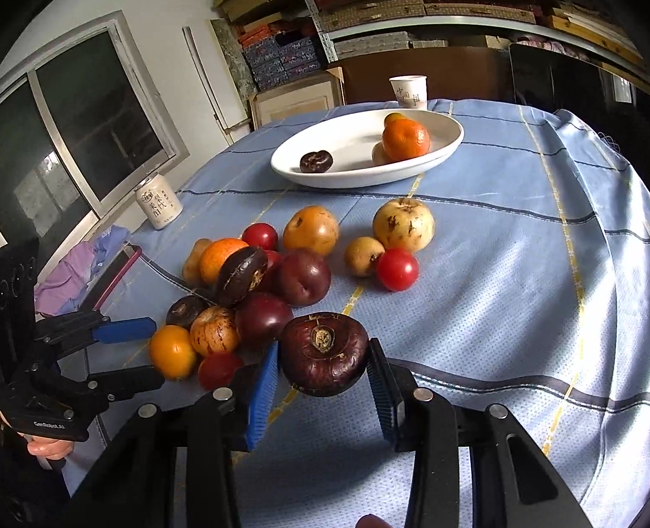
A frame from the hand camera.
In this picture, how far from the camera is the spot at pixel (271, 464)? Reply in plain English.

In this image, the depth of the spot at pixel (271, 464) is roughly 10.4 centimeters.

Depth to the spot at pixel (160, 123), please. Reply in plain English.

The camera sees the spot at pixel (160, 123) at a depth of 111.3 centimeters.

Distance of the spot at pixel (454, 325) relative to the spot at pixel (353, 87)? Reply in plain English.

The spot at pixel (454, 325) lies at a distance from the spot at pixel (353, 87) of about 140.7 centimeters.

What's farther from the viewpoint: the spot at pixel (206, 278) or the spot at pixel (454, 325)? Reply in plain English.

In this photo, of the spot at pixel (206, 278) and the spot at pixel (454, 325), the more distant one is the spot at pixel (206, 278).

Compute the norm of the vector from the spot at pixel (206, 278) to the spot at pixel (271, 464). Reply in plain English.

The distance separating the spot at pixel (206, 278) and the spot at pixel (271, 464) is roughly 14.3 centimeters.

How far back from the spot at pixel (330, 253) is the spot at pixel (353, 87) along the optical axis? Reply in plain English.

The extra depth of the spot at pixel (353, 87) over the spot at pixel (330, 253) is 93.5 centimeters.

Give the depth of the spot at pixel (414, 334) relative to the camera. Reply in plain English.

The distance from the camera to the spot at pixel (414, 334) is 14.3 centimeters.

